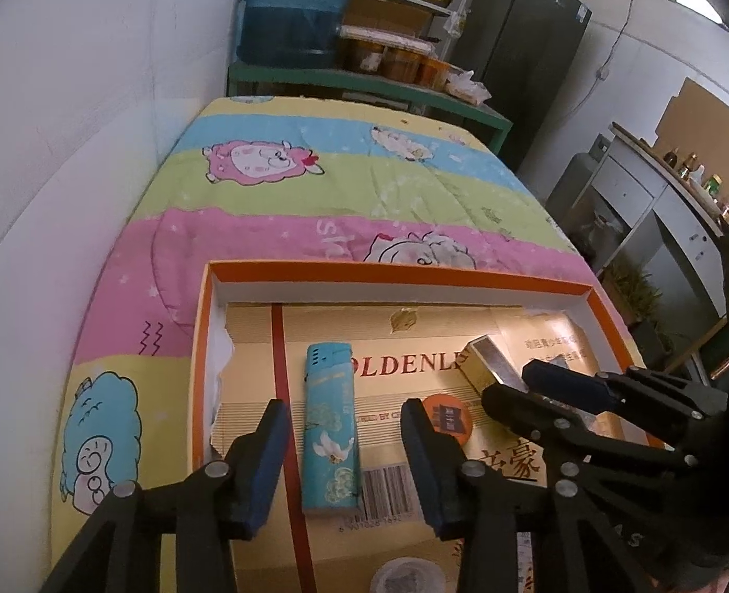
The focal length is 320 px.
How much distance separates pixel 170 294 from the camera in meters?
0.166

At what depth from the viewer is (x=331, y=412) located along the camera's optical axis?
12.8 centimetres

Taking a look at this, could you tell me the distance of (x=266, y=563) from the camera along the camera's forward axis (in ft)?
0.291

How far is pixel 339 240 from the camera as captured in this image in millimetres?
230

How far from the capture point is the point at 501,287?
210 millimetres

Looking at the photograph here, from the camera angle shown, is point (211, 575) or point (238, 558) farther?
point (238, 558)

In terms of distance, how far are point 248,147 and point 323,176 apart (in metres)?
0.100

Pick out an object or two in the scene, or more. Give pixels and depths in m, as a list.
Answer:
- turquoise lighter (329,430): 0.121 m
- orange-rimmed box (404,273): 0.181 m
- round white lid (406,587): 0.093 m

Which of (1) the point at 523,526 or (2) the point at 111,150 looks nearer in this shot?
(1) the point at 523,526

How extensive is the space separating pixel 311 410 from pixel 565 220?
159.1 centimetres

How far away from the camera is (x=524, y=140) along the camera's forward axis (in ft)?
5.952

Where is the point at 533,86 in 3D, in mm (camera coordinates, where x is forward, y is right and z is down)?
(1480, 1057, -1326)

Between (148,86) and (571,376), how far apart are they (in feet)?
1.313

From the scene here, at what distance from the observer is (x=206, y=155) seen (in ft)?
0.927

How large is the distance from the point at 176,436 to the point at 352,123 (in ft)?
1.453

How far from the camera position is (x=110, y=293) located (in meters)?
0.155

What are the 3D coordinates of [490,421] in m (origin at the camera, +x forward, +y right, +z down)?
(0.157, 0.070, 0.067)

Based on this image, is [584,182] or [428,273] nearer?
[428,273]
